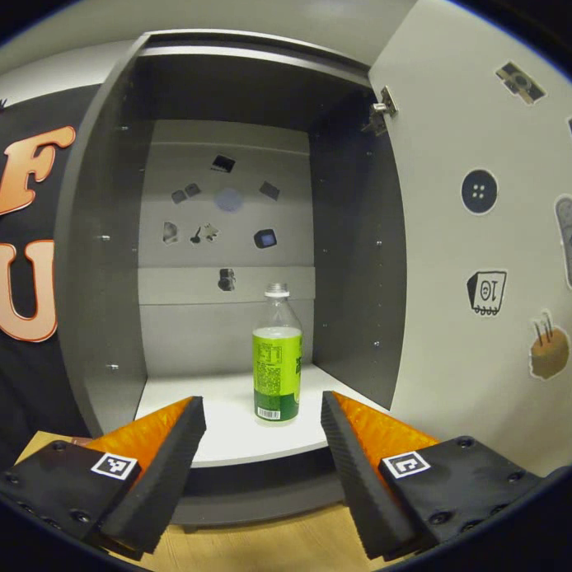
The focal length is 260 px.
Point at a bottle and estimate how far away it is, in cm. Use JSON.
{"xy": [276, 334], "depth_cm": 30.3}
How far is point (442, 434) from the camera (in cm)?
19.4
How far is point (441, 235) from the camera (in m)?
0.231
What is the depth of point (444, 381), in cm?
21.5
